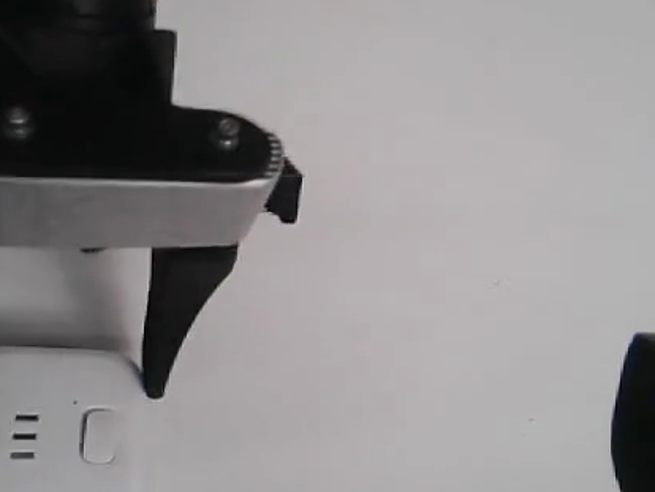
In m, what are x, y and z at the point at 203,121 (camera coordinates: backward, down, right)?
(-0.184, -0.030, -0.030)

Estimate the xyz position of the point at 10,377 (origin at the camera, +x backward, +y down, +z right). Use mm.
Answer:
(-275, 46, -112)

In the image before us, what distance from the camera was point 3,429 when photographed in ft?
0.877

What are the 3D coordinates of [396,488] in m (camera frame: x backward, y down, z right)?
(-0.336, 0.101, 0.029)

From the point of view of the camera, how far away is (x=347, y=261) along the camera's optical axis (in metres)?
0.380

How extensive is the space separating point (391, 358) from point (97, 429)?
0.141 meters

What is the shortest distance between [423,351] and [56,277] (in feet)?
0.554

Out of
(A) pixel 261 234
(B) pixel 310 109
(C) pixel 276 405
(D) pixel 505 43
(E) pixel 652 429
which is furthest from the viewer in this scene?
(D) pixel 505 43

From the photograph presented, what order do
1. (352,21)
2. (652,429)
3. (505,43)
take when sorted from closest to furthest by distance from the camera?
1. (652,429)
2. (352,21)
3. (505,43)

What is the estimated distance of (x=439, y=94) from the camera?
45.4 centimetres

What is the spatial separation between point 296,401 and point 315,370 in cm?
1.7

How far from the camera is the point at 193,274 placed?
25.6 cm

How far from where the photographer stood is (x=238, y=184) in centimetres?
17.8

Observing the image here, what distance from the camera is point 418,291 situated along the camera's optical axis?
38.5 cm

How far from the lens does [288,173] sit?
0.270 meters

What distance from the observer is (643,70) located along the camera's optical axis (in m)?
0.527

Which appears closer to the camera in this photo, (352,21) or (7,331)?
(7,331)

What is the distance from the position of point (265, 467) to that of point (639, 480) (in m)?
0.222

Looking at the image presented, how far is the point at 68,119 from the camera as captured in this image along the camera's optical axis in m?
0.172

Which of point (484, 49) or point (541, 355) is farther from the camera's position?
point (484, 49)

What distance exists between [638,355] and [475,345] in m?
0.266

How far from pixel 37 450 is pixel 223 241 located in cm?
12.8

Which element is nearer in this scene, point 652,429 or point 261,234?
point 652,429
